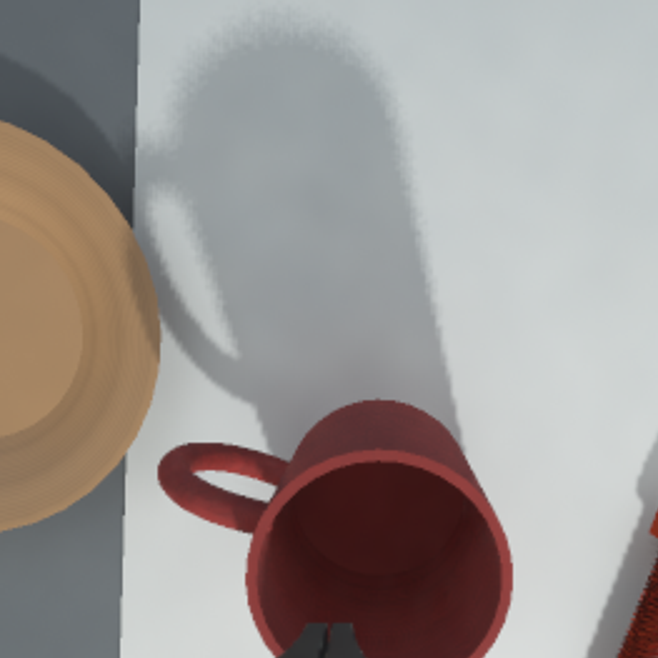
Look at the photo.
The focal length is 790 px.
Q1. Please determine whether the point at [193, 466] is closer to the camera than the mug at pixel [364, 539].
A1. yes

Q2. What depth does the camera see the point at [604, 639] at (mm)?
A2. 296 mm

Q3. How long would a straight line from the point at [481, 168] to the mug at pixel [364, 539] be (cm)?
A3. 14.5 cm

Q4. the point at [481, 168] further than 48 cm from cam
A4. no

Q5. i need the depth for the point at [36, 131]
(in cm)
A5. 30.4 cm

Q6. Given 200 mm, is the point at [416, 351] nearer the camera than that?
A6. no

